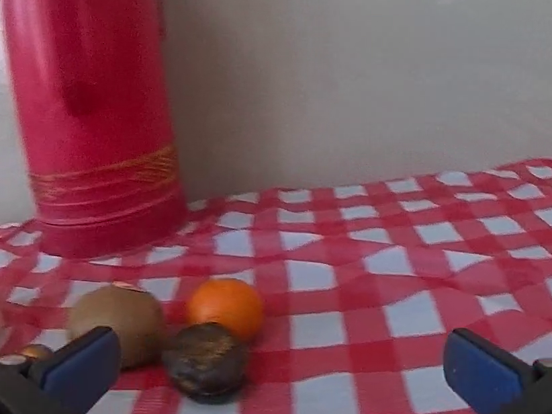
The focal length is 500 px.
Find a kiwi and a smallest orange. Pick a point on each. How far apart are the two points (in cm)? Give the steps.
Kiwi: at (129, 310), depth ≈ 25.5 cm
Smallest orange: at (230, 304), depth ≈ 26.5 cm
Gap in the image plane ≈ 5.4 cm
Depth gap = 26.5 − 25.5 = 1.0 cm
Straight-line distance = √(gap in the image plane² + depth gap²) = √(5.4² + 1.0²) = 5.5 cm
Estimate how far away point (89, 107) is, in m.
0.365
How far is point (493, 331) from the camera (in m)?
0.251
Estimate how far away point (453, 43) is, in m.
0.500
